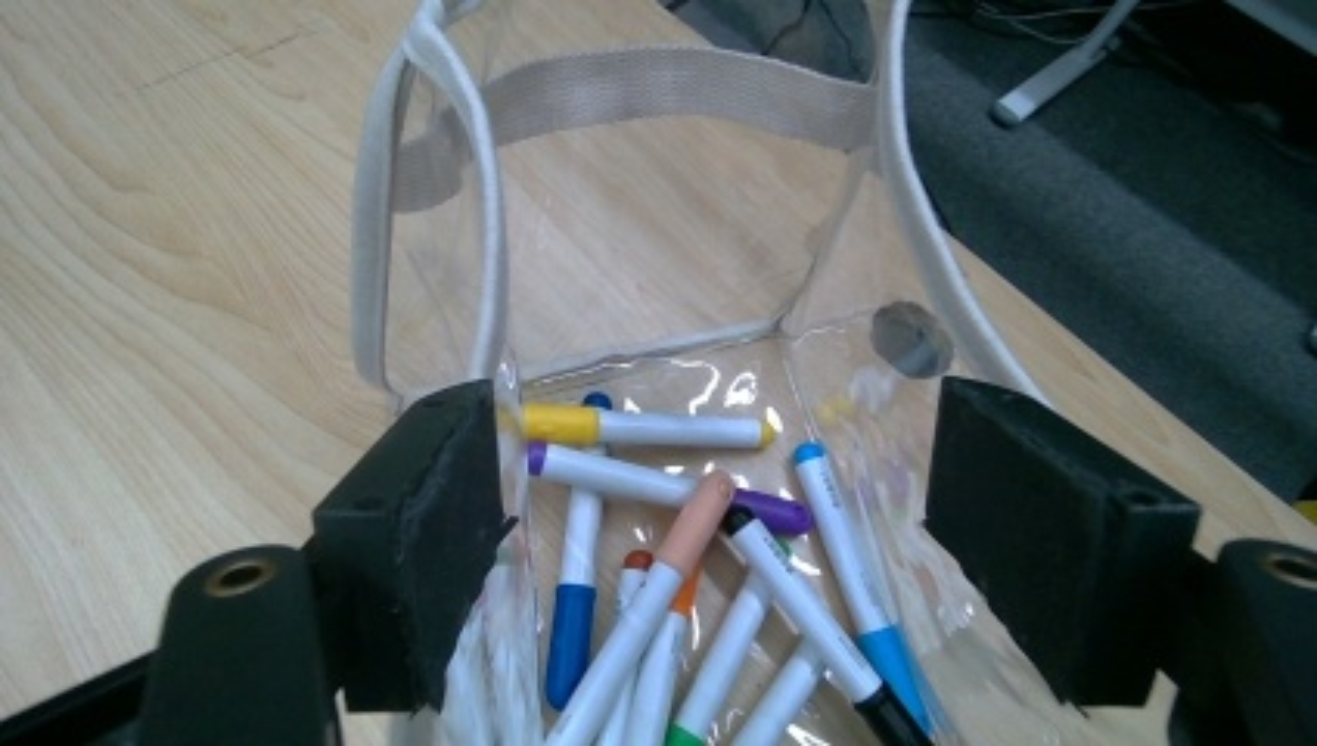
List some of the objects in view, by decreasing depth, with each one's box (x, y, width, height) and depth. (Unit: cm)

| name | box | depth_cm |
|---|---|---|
| clear plastic bag | [354, 0, 767, 743] | 38.3 |
| purple marker | [528, 441, 286, 94] | 29.3 |
| yellow marker | [525, 404, 252, 44] | 28.9 |
| light blue marker | [792, 441, 140, 293] | 28.3 |
| light blue marker | [544, 392, 68, 317] | 27.4 |
| black marker | [721, 507, 211, 239] | 26.2 |
| orange marker | [627, 569, 72, 177] | 25.8 |

